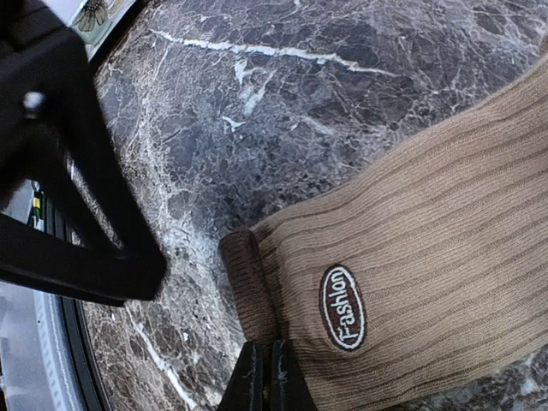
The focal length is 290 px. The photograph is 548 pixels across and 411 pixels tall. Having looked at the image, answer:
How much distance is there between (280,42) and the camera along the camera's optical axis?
0.14 meters

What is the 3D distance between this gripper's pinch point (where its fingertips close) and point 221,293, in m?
0.04

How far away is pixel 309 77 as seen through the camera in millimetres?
124

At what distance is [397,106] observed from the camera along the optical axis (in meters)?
0.10

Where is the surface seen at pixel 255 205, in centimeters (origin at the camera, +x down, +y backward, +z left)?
(0.0, -12.2, 0.4)

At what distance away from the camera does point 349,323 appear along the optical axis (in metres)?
0.08

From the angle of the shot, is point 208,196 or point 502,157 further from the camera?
point 208,196

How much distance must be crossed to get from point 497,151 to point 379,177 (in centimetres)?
3.7

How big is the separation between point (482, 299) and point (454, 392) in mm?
31

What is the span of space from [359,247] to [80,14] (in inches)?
18.50

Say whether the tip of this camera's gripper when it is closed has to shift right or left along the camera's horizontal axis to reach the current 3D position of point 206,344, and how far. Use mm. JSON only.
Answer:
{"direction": "left", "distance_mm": 26}

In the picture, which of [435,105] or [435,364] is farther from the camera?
[435,105]

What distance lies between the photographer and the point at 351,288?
0.264 feet

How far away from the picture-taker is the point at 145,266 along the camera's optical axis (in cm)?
8.2

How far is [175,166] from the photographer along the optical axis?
16.0cm

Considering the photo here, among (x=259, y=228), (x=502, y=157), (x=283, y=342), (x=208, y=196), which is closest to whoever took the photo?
(x=502, y=157)

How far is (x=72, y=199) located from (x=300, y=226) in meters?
0.08

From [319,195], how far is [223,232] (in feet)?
0.15

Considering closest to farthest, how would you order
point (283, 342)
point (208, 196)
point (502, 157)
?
point (502, 157) < point (283, 342) < point (208, 196)

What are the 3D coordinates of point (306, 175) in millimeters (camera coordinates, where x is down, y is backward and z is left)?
(-12, -112, -15)

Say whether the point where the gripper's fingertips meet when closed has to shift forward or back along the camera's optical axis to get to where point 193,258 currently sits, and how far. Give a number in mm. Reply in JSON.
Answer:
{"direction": "forward", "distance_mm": 40}

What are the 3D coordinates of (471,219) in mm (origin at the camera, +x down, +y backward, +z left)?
(4, -65, -55)

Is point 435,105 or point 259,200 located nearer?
point 435,105

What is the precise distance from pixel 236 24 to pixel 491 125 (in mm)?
169

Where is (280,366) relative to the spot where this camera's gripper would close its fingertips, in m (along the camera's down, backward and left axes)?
(-0.006, 0.018, -0.004)

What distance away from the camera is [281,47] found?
140mm

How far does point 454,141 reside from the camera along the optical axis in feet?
0.23
